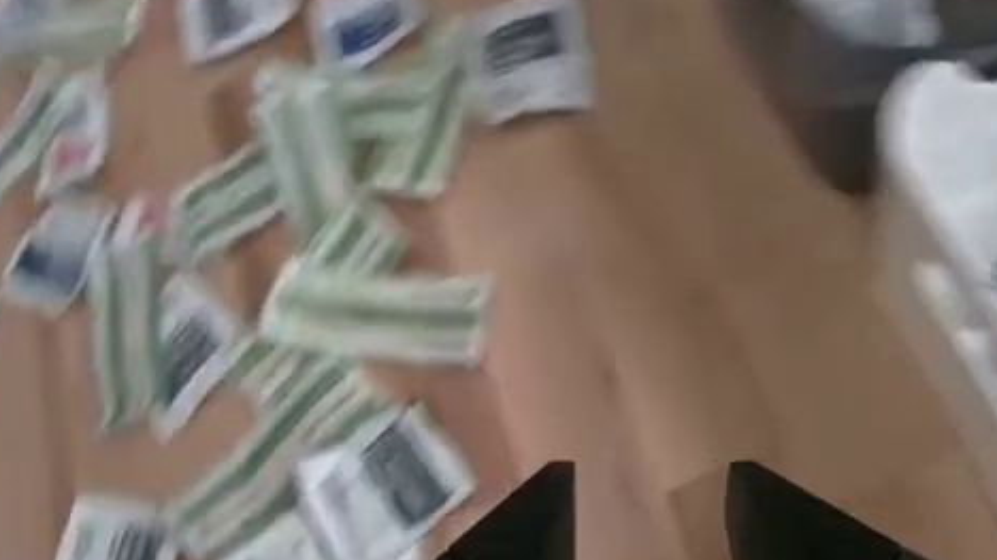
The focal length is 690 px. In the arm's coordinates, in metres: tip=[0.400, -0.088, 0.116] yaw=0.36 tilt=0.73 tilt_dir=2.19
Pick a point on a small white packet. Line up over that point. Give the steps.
Small white packet: pixel (116, 556)
Spot straight below the gripper: (716, 549)
Offset right in the image: about -0.222 m
Offset up in the image: about 0.000 m
Image right, in the arm's axes = (cos(yaw), sin(yaw)) = (cos(0.36), sin(0.36)) = (0.936, 0.352)
Image up, in the arm's axes = (-sin(yaw), cos(yaw)) = (-0.352, 0.936)
Move = offset right * image right + offset up * image up = -0.222 * (0.936, 0.352) + 0.000 * (-0.352, 0.936) = (-0.208, -0.078) m
Goal = tip + move = (0.400, -0.088) + (-0.208, -0.078) = (0.192, -0.166) m
Distance to move = sqrt((-0.208)^2 + (-0.078)^2) = 0.222 m
Already lined up (within 0.02 m)? 0.222 >= 0.02, so no
